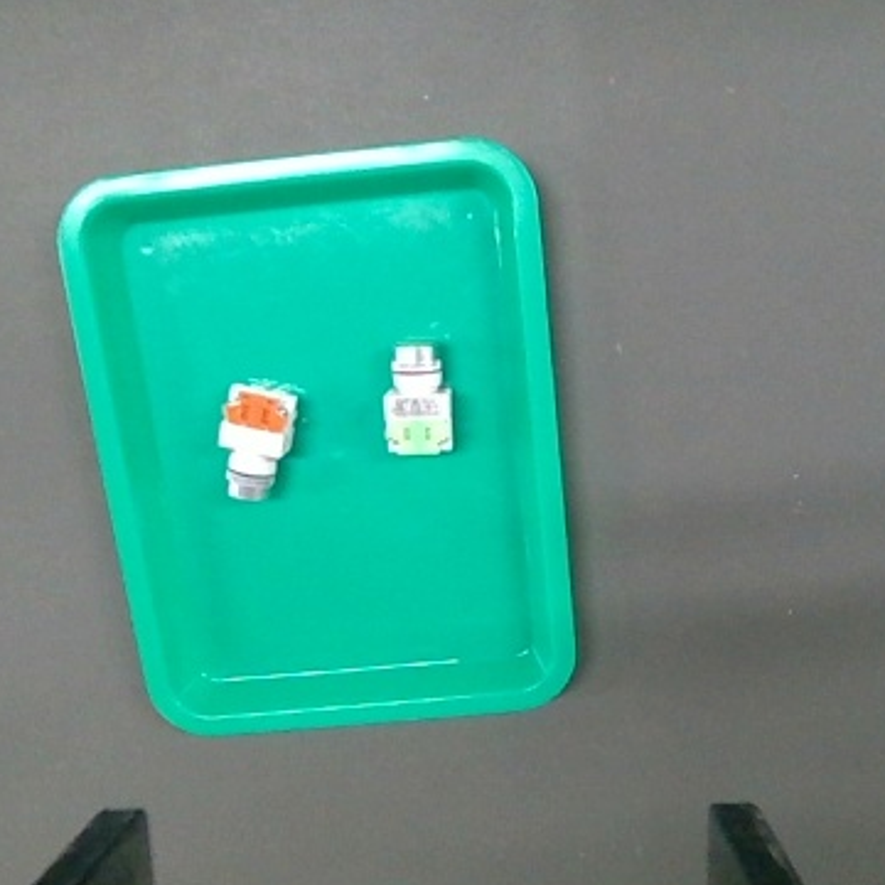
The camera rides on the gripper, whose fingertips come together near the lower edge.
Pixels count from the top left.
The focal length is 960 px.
left/right distance from the fingertips to the green tray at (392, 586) -> 2.1 inches to the left
Along the gripper's forward direction, how far do the fingertips have left to the green tray? -> Around 16.9 inches
